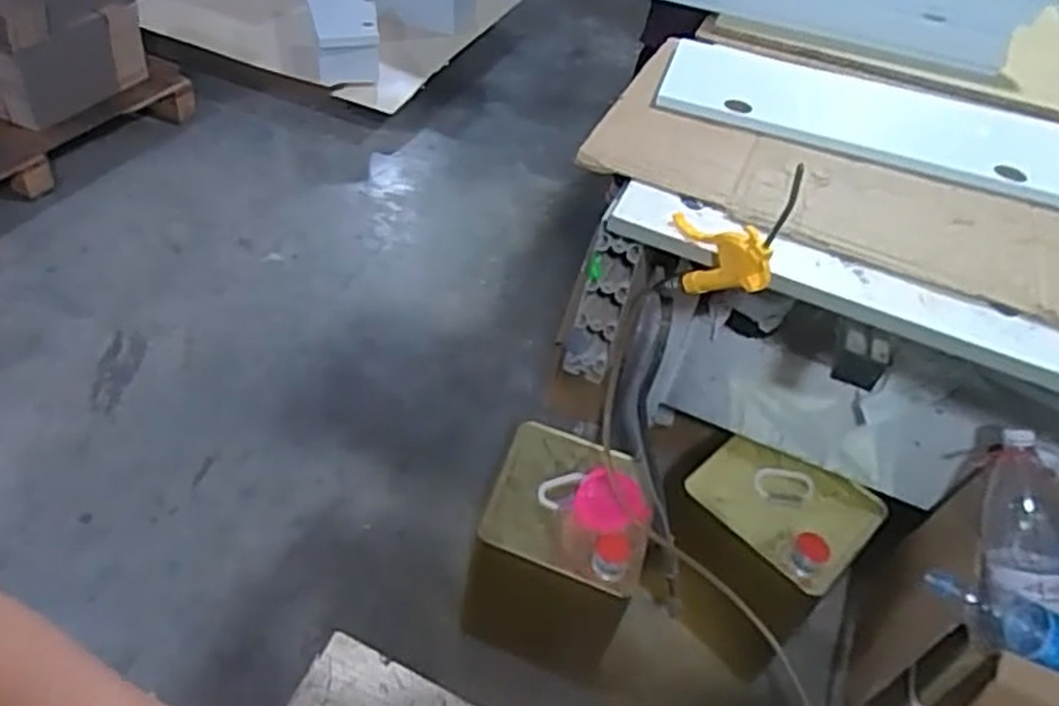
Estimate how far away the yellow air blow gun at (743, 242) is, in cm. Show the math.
Opposite edges: (672, 224), (805, 171)
Actual span ≈ 13.0 cm
Span in the image = √((805 - 672)² + (224 - 171)²) = 143 px
Focal length ≈ 780 px
Distance from the camera = focal length × actual span / span in the image = 780 × 13.0 / 143 = 70.9 cm
